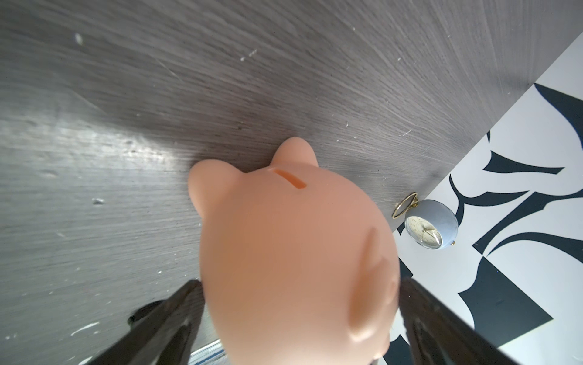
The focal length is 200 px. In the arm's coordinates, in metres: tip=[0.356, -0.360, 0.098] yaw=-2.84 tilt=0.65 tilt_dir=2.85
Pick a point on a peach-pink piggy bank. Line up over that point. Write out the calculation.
Peach-pink piggy bank: at (312, 274)
Where the gripper would land: (236, 179)
Gap right in the image: about 0.004 m
Gap up in the image: about 0.026 m, after correcting for the viewing angle (in raw pixels, the point is below the landing spot)
Image right, in the arm's axes = (cos(yaw), sin(yaw)) = (cos(-2.84), sin(-2.84)) = (-0.955, -0.297)
Image up, in the arm's axes = (-sin(yaw), cos(yaw)) = (0.297, -0.955)
Move = gap right * image right + gap up * image up = 0.004 * (-0.955, -0.297) + 0.026 * (0.297, -0.955) = (0.004, -0.026) m
New position = tip + move = (0.356, -0.360) + (0.004, -0.026) = (0.360, -0.386) m
Distance to move = sqrt(0.004^2 + (-0.026)^2) = 0.026 m
Lined up before the move (within 0.02 m)? 0.026 >= 0.02, so no
